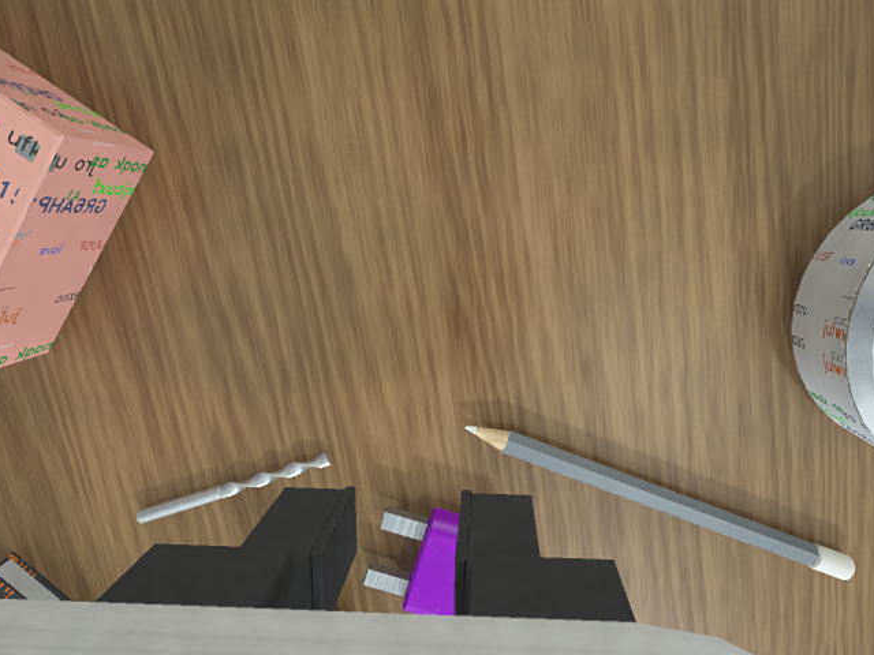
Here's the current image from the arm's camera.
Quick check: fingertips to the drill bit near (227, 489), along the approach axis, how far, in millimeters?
Still 60 millimeters.

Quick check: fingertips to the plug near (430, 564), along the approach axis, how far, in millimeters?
Still 50 millimeters.

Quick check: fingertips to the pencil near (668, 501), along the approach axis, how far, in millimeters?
Still 56 millimeters.

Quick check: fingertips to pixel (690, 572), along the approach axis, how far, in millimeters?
Still 64 millimeters.

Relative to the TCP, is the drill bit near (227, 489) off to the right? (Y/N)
N

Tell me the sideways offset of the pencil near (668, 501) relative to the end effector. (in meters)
Around 0.075 meters right.

